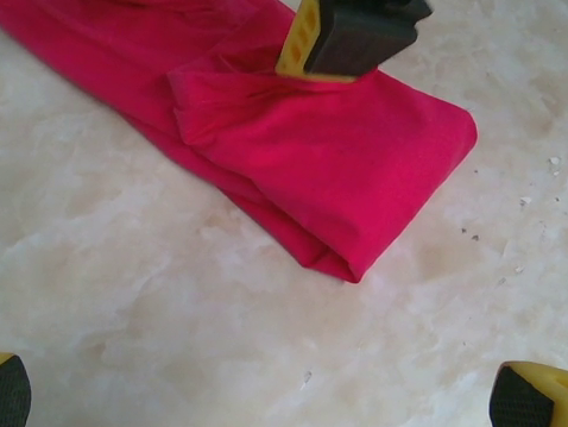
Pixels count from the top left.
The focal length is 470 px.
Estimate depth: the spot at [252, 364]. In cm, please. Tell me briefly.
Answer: The camera is separated from the spot at [252, 364] by 24.2cm.
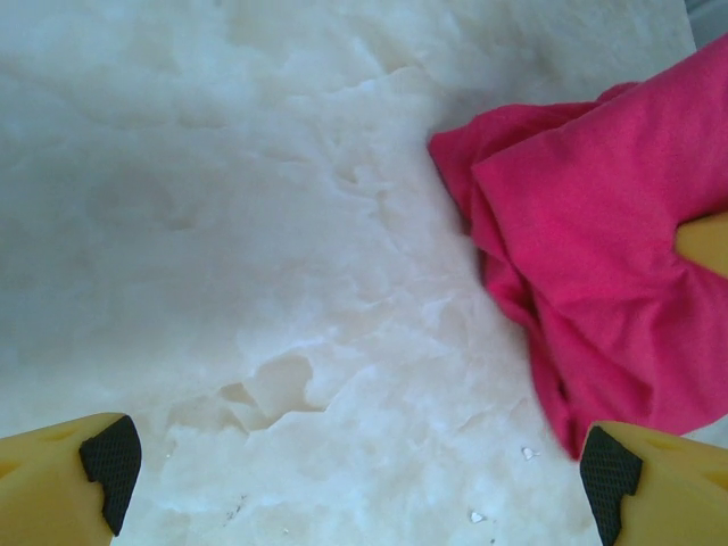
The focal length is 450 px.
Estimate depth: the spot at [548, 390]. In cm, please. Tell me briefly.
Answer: The camera is separated from the spot at [548, 390] by 26.3cm.
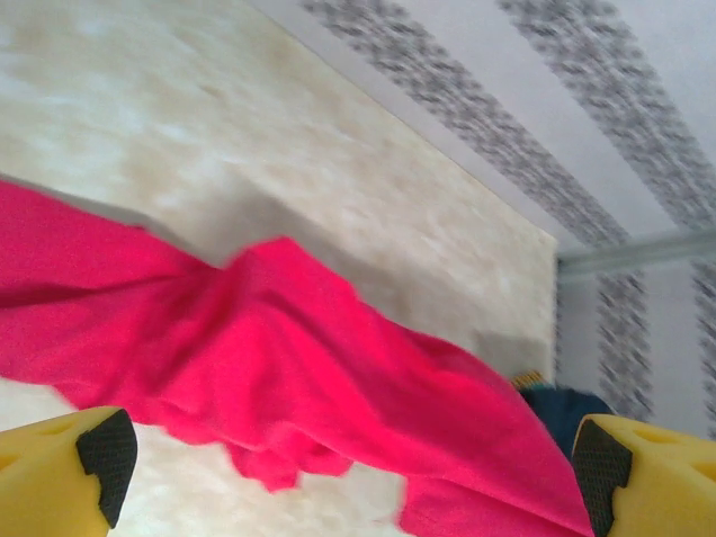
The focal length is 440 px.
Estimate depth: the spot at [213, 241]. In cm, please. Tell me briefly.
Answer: The camera is separated from the spot at [213, 241] by 35.7cm.
